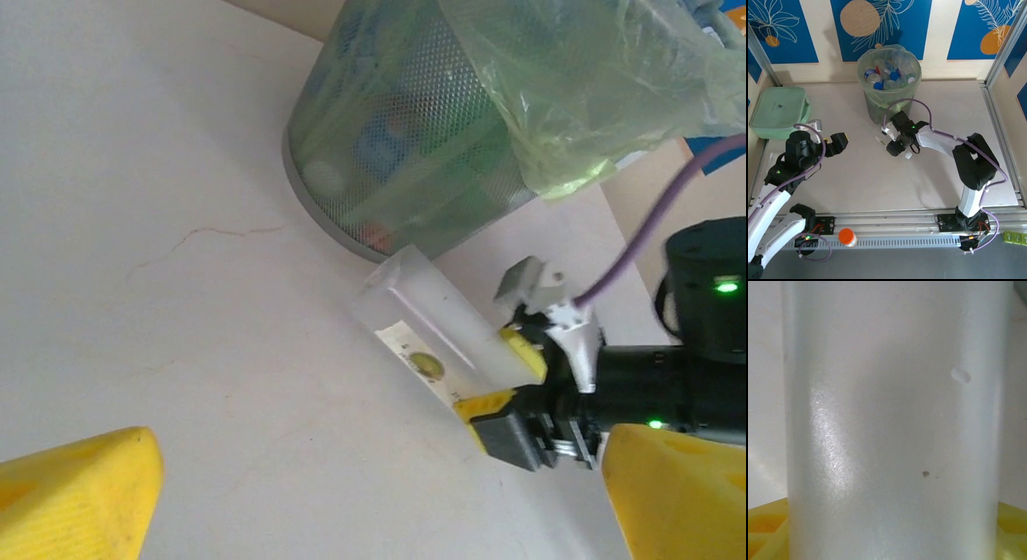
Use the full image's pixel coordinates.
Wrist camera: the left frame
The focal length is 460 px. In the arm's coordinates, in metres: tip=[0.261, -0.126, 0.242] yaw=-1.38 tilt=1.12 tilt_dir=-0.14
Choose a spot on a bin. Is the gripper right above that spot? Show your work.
Bin: pixel (396, 152)
Spot straight below the gripper: (159, 529)
Offset right in the picture ≈ 0.084 m
Offset up in the picture ≈ 0.235 m
Picture right, in the arm's axes = (cos(yaw), sin(yaw)) = (cos(-1.38), sin(-1.38)) = (0.190, -0.982)
Picture up, in the arm's axes = (-sin(yaw), cos(yaw)) = (0.982, 0.190)
Move = offset right × picture right + offset up × picture up = 0.084 × (0.190, -0.982) + 0.235 × (0.982, 0.190) = (0.247, -0.038) m
New position = tip + move = (0.261, -0.126) + (0.247, -0.038) = (0.508, -0.164) m
Distance to move = √(0.247² + (-0.038)²) = 0.250 m
Lined up (within 0.02 m)? 0.250 ≥ 0.02, so no
